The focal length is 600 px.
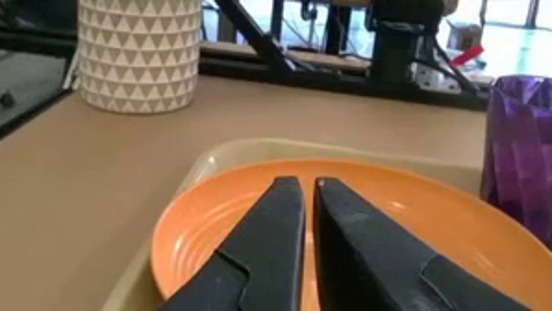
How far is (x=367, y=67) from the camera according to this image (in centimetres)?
81.9

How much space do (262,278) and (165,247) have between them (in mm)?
316

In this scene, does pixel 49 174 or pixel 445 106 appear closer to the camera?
pixel 49 174

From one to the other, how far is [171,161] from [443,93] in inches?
14.91

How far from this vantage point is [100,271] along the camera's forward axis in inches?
15.65

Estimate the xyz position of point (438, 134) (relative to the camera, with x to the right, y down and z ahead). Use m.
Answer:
(0.180, -0.025, 0.672)

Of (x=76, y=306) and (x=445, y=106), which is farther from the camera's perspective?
(x=445, y=106)

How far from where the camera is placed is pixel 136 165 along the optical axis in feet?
1.777

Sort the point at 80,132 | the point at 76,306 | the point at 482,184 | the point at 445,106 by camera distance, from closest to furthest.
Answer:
the point at 76,306 → the point at 482,184 → the point at 80,132 → the point at 445,106

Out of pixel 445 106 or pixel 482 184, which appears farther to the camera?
pixel 445 106

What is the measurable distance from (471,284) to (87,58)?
2.044 ft

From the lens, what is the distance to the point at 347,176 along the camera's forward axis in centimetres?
49.3

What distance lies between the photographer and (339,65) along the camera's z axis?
0.830m

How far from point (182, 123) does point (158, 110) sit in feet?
0.117

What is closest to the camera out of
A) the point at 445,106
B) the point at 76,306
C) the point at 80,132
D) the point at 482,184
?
the point at 76,306

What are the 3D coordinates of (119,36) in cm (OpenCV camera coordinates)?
(-16.2, -12.4, 61.2)

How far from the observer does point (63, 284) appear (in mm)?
383

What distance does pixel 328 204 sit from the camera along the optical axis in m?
0.094

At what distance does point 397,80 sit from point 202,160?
0.352 meters

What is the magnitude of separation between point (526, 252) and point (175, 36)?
404mm

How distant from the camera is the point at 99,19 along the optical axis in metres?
0.611

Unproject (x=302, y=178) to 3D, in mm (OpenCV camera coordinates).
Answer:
(21, 18, 491)

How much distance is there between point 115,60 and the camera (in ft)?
2.044
